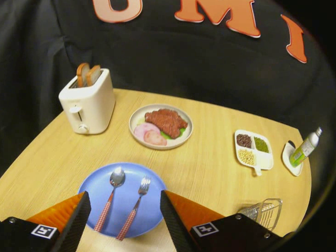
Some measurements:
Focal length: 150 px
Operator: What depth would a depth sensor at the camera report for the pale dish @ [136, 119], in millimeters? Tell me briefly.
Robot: It's about 513 mm away.
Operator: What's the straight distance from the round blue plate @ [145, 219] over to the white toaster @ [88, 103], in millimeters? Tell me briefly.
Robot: Roughly 354 mm in a straight line.
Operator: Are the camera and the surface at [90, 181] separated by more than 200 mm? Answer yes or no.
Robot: Yes.
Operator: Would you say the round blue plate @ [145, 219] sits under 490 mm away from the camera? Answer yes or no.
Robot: Yes.
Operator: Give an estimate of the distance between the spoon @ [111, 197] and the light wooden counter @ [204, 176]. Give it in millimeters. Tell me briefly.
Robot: Roughly 233 mm.
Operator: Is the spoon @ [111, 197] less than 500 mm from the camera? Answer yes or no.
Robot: Yes.
